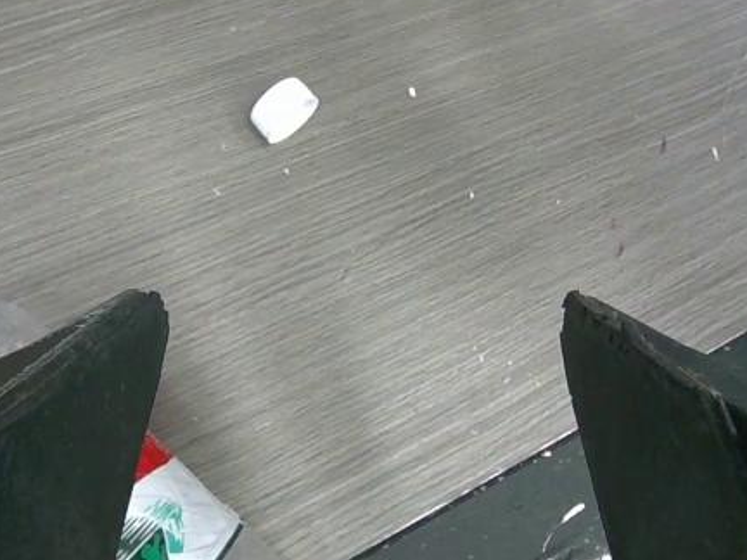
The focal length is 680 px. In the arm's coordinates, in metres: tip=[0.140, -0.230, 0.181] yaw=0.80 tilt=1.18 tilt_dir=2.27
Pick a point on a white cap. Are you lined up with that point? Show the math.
White cap: pixel (284, 109)
Spot straight below the gripper: (271, 376)
Offset right in the image ≈ -0.002 m
Offset up in the image ≈ 0.120 m
Image right, in the arm's axes = (cos(yaw), sin(yaw)) = (cos(0.80), sin(0.80)) = (0.697, 0.717)
Image up, in the arm's axes = (-sin(yaw), cos(yaw)) = (-0.717, 0.697)
Move = offset right × image right + offset up × image up = -0.002 × (0.697, 0.717) + 0.120 × (-0.717, 0.697) = (-0.087, 0.082) m
Target = tip + move = (0.140, -0.230) + (-0.087, 0.082) = (0.053, -0.148) m
Length of the move = √((-0.087)² + 0.082²) = 0.120 m
Lined up (within 0.02 m)? 0.120 ≥ 0.02, so no
